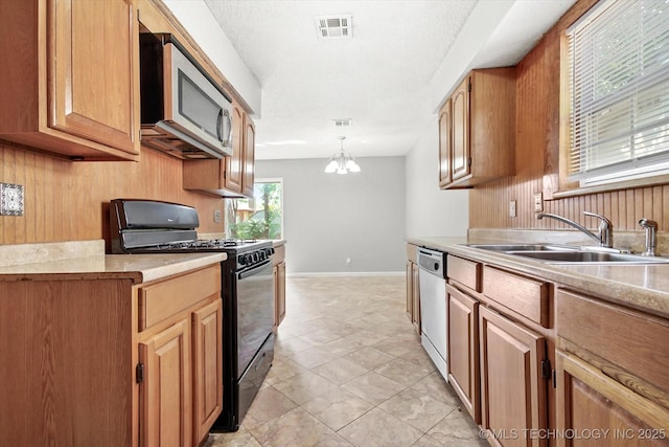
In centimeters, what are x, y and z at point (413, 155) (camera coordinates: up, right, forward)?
(121, 140, 576)

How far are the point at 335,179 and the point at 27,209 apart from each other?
5.45 metres

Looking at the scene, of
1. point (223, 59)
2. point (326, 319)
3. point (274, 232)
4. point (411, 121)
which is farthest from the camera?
point (274, 232)

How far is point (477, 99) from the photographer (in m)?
2.34

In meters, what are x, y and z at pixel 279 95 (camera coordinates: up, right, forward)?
(1.35, -0.58, 3.45)

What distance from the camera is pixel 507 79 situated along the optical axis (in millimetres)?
2324

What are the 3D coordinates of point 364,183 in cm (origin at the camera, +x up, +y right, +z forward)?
(79, 59, 647)

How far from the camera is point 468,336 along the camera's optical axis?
1.59 meters

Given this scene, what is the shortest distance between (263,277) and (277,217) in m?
4.47

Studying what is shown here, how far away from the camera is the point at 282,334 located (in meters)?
3.10

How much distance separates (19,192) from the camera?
3.84ft

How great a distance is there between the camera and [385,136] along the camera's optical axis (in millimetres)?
5023

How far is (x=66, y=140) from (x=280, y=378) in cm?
182

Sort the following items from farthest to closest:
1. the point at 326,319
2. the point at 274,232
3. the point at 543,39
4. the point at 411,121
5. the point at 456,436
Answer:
the point at 274,232 → the point at 411,121 → the point at 326,319 → the point at 543,39 → the point at 456,436

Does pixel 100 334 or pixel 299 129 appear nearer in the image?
pixel 100 334

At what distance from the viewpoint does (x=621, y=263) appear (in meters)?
1.01

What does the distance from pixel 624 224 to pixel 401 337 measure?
1.95 metres

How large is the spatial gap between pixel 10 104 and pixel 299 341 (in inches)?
97.5

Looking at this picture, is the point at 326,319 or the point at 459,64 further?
the point at 326,319

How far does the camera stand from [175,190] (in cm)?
235

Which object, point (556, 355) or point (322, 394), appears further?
point (322, 394)

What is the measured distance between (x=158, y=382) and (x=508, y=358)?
4.06 feet

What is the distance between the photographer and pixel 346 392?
2.02 meters
